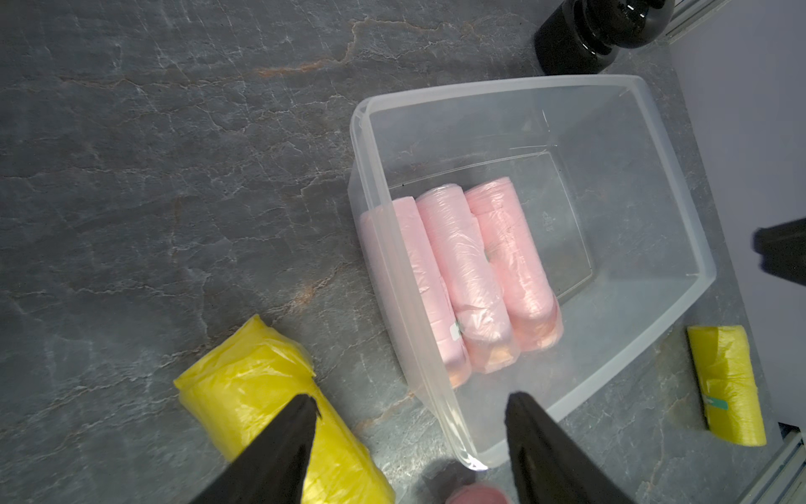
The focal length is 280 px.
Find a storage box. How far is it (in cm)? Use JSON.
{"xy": [572, 135], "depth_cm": 32.3}
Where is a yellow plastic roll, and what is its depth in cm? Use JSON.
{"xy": [720, 347], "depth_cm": 35.0}
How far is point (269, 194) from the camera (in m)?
0.211
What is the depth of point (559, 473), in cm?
6.4
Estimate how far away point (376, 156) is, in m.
0.143
